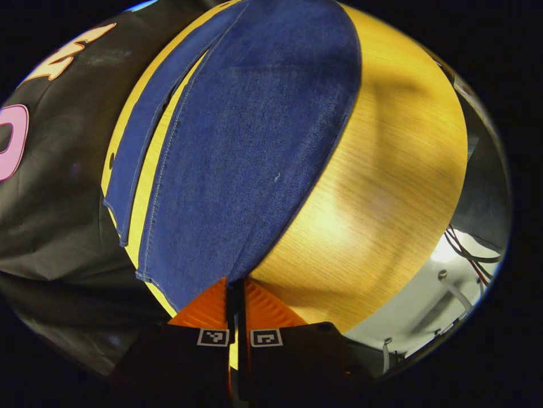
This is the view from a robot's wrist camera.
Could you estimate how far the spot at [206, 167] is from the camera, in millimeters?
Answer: About 159 mm from the camera.
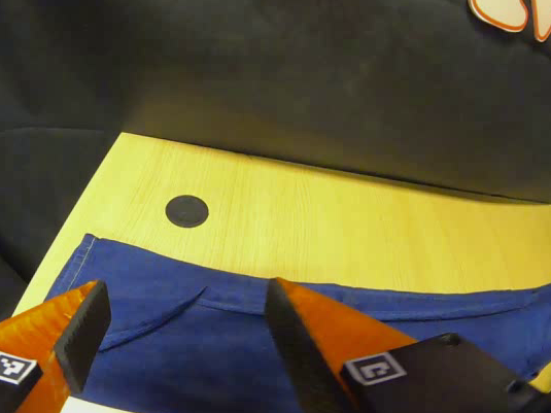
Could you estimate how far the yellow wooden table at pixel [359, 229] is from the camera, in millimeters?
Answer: About 400 mm from the camera.
